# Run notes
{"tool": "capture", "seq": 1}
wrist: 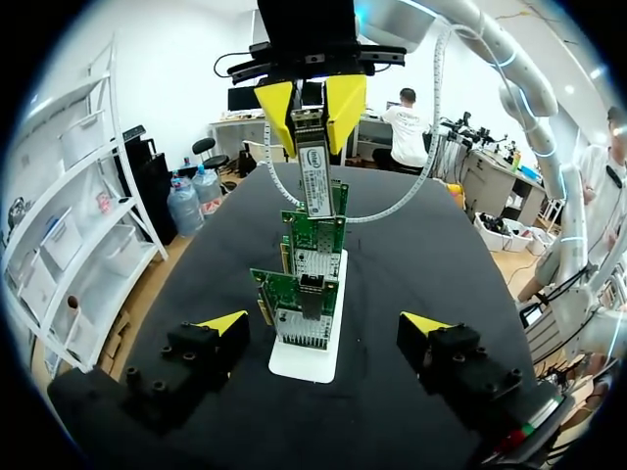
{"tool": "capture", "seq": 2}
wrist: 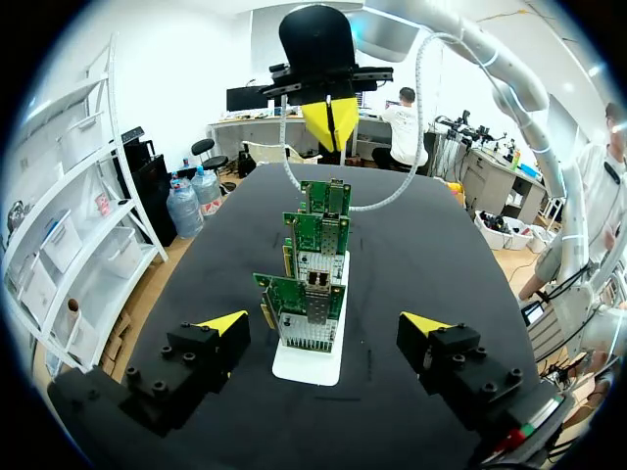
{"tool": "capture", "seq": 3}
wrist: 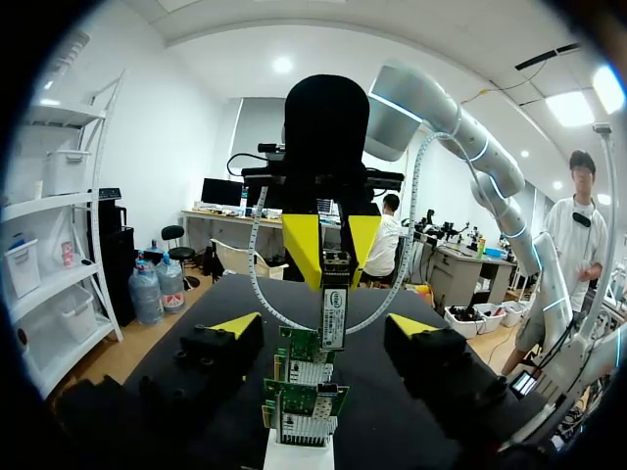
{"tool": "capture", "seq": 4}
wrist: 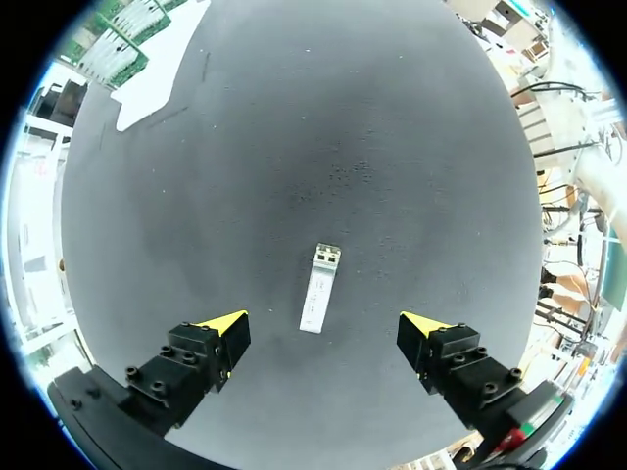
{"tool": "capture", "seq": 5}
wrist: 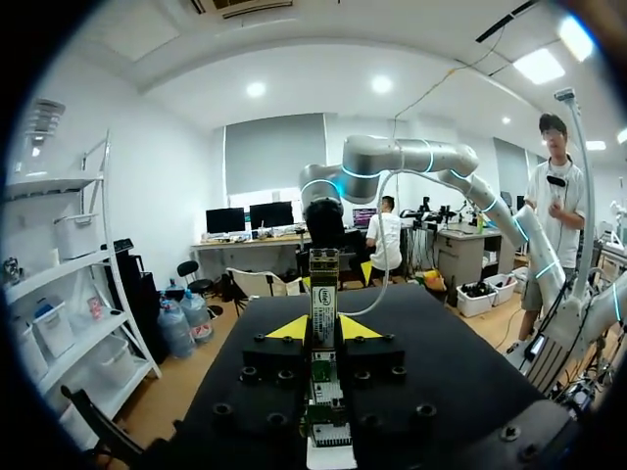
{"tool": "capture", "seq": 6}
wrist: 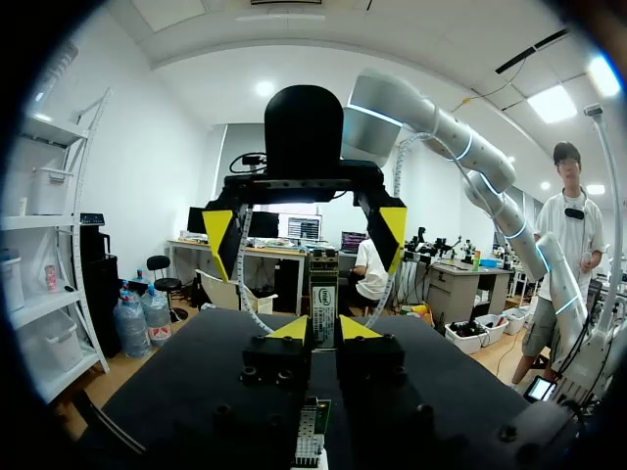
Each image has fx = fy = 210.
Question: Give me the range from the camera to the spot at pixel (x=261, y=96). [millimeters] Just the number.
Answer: 2033

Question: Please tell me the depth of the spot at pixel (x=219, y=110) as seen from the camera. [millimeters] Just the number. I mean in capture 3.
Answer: 2492

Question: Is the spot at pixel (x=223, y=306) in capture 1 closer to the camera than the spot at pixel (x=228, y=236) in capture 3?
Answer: yes

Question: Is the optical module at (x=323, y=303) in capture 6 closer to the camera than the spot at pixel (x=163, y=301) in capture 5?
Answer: yes

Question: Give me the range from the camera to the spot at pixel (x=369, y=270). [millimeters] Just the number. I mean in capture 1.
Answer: 344

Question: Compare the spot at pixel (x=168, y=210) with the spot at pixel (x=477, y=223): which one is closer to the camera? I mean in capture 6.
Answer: spot at pixel (x=168, y=210)

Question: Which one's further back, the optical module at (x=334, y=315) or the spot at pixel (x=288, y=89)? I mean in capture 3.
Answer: spot at pixel (x=288, y=89)

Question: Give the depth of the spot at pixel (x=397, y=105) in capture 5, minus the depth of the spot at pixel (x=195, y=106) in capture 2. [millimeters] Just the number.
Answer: 770

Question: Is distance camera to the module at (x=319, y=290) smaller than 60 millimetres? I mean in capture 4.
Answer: no

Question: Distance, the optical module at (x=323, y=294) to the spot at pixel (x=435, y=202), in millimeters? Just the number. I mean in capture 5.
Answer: 3492

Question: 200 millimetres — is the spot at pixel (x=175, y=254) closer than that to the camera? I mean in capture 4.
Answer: yes

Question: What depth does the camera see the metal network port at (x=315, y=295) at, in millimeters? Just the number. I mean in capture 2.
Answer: 126

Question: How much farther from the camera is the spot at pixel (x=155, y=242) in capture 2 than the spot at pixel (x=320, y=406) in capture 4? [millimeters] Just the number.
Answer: 1013

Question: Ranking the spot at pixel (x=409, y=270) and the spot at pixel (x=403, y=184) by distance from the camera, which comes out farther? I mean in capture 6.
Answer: spot at pixel (x=403, y=184)

